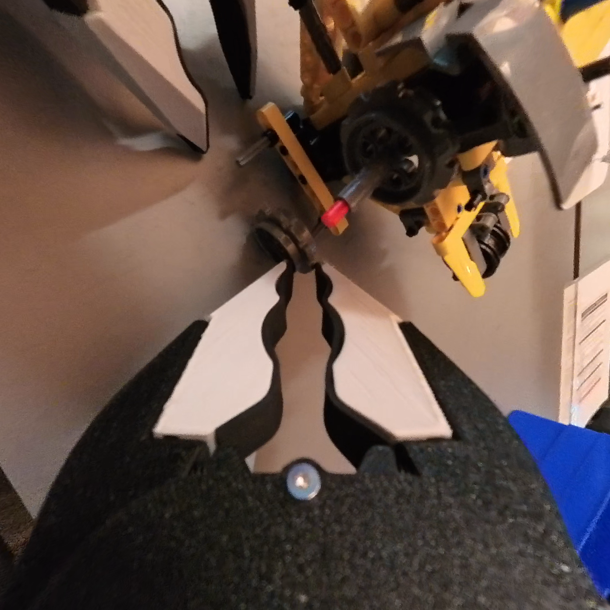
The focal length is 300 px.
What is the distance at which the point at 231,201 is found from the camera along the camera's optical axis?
0.154 m

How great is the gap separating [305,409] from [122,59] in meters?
0.190

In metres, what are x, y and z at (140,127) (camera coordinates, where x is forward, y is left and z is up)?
(0.128, 0.072, 0.078)

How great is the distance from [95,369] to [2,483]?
602 millimetres

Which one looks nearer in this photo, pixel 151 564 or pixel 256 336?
pixel 151 564

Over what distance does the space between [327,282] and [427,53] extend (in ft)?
0.255

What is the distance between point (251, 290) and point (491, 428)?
8.2cm

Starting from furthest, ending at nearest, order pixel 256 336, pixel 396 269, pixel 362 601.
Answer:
pixel 396 269
pixel 256 336
pixel 362 601

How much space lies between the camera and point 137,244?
0.135 m

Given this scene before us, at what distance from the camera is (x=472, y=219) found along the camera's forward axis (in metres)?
0.141

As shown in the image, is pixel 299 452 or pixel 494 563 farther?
pixel 299 452

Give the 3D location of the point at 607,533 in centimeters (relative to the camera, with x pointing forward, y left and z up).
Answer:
(32.8, -33.0, -24.7)

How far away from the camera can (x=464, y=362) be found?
294 millimetres

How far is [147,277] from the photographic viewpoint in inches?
5.49

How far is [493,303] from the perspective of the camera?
306 millimetres

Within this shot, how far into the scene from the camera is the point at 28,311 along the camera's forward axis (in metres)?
0.120

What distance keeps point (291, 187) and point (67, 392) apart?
14.7cm

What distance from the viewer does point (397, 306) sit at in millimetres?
231

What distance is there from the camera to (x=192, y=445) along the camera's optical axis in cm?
6.3

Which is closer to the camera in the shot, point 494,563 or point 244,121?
point 494,563

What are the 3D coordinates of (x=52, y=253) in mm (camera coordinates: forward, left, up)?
(121, 102, 21)

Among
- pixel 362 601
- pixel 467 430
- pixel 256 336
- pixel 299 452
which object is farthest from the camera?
pixel 299 452

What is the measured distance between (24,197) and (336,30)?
0.135 meters
